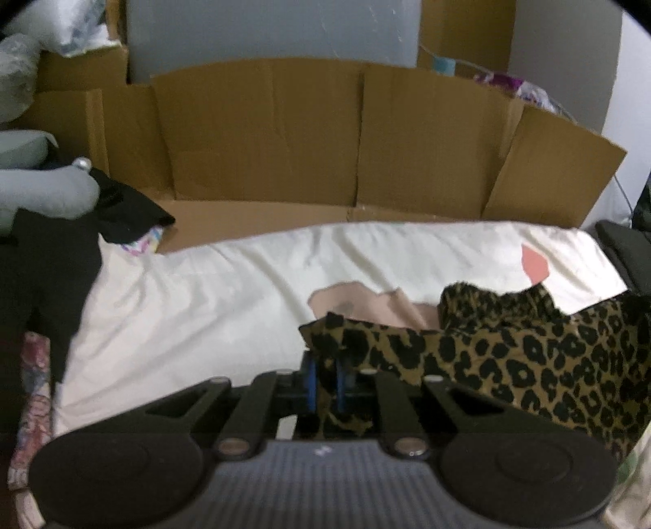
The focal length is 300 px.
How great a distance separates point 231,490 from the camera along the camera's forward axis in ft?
0.144

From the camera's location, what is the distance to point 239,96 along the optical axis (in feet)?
1.082

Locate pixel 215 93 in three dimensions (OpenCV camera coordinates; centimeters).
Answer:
(-14.7, -26.0, 32.5)

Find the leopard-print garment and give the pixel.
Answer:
(529,366)

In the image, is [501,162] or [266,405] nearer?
[266,405]

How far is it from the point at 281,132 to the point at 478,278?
314mm

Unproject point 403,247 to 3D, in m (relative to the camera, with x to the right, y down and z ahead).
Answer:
(0.093, -0.046, 0.344)

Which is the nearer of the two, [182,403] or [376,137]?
[182,403]

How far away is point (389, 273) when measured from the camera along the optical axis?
1.002 feet

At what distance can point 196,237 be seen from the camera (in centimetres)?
37.9

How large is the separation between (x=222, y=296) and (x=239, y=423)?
224 millimetres

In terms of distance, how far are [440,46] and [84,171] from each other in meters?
0.797

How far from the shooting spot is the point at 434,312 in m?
0.275

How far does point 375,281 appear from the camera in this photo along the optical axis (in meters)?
0.294

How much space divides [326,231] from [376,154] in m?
0.138

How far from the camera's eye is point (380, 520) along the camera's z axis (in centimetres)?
3.8

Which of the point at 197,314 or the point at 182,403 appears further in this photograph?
the point at 197,314

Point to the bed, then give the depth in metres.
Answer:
[204,309], 0.265 metres

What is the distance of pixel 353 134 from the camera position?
1.195 feet
